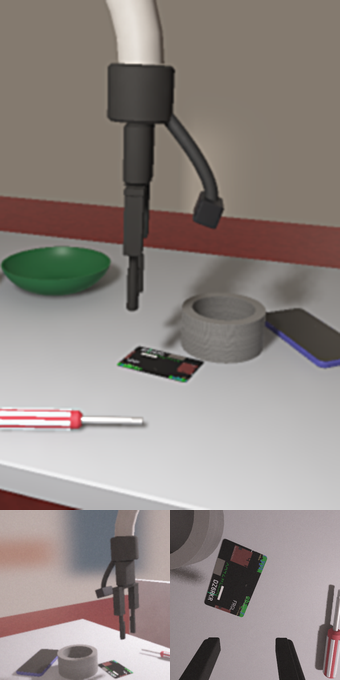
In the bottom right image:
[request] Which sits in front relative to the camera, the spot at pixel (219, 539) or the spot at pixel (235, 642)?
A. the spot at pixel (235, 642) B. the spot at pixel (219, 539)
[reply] B. the spot at pixel (219, 539)
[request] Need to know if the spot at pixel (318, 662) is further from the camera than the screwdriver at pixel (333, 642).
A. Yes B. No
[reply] A. Yes
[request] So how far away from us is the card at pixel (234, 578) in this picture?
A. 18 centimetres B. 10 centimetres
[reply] A. 18 centimetres
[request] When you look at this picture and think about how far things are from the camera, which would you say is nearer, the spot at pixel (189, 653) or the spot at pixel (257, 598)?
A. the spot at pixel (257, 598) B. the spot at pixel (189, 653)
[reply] A. the spot at pixel (257, 598)
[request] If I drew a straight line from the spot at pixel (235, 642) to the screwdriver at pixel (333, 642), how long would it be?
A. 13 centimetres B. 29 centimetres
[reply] A. 13 centimetres
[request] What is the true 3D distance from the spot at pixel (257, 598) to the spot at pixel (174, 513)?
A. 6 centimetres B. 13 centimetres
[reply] B. 13 centimetres
